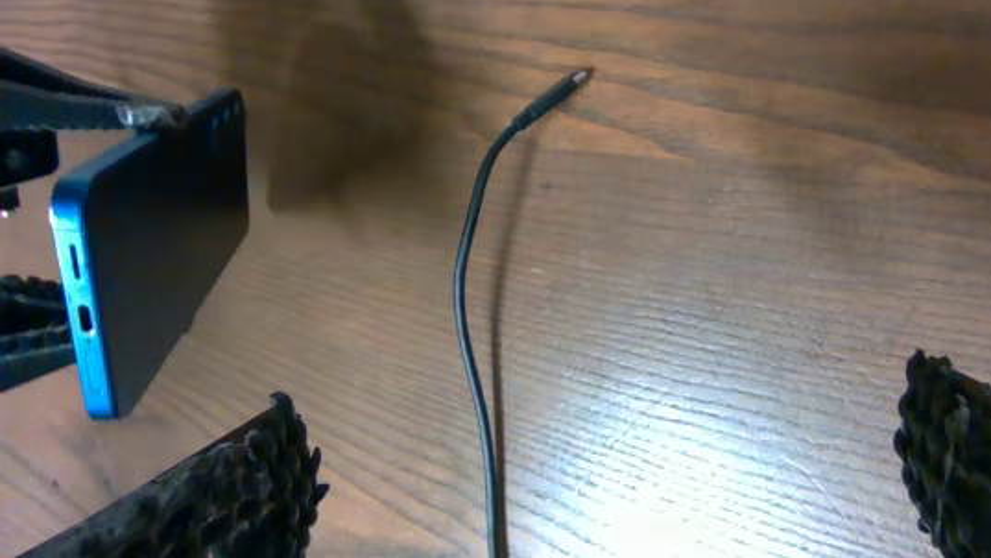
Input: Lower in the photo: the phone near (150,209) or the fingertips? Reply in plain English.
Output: The fingertips are lower in the photo.
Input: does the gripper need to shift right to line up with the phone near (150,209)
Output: Nope.
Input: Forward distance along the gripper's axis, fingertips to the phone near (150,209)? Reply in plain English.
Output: The phone near (150,209): 0.097 metres.
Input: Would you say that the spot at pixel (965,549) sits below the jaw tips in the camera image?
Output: Yep.
